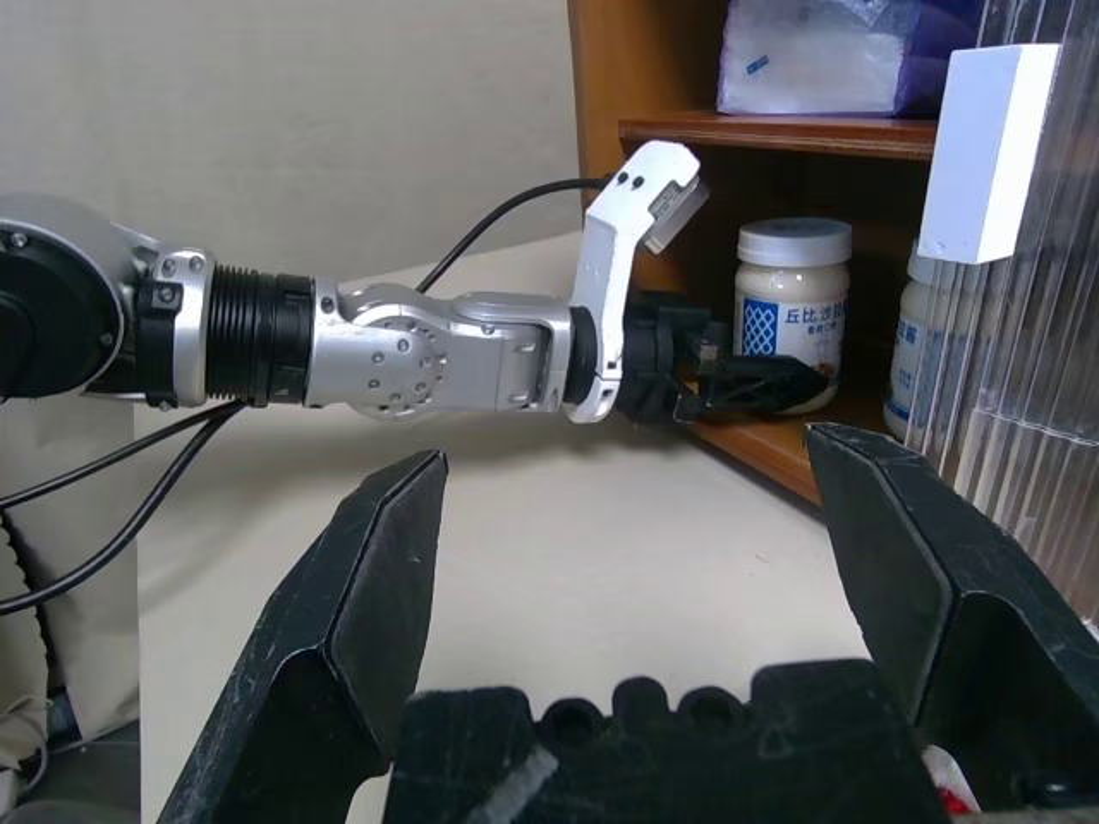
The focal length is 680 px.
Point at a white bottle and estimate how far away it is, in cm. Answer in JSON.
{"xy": [792, 275], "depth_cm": 30.1}
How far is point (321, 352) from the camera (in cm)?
25.5
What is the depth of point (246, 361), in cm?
24.9
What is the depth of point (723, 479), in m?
0.323
